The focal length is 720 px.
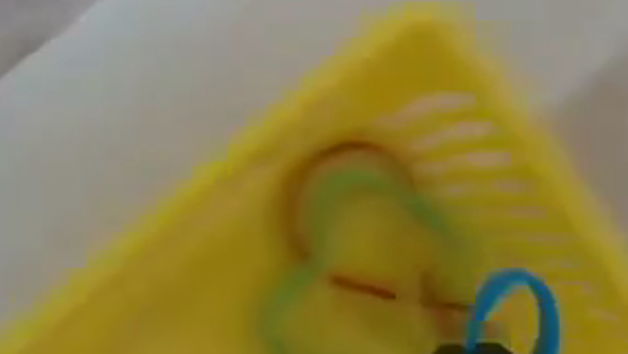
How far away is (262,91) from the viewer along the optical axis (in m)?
0.172

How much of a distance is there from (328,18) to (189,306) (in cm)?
7.5

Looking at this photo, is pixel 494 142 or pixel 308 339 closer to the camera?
pixel 494 142

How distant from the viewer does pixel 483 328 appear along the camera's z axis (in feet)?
0.574

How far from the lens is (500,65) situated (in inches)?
7.14

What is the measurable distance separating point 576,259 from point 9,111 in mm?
123

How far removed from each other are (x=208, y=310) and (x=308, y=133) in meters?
0.047

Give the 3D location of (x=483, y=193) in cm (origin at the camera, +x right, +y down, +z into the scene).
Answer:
(3.8, 0.4, 15.9)

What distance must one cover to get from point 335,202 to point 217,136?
0.031m

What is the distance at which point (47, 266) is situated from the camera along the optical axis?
166 mm

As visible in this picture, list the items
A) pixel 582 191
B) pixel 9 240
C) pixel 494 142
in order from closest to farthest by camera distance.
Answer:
pixel 494 142 < pixel 9 240 < pixel 582 191

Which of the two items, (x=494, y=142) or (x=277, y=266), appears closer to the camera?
(x=494, y=142)

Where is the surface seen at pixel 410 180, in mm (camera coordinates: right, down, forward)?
(24, 1, 172)

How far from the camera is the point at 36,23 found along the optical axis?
16.5cm

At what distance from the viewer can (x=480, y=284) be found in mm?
177

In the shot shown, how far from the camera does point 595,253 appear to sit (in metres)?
0.127

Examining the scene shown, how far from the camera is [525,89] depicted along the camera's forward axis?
18.3cm

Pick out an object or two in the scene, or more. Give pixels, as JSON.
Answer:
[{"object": "blue rubber band", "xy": [514, 313]}]
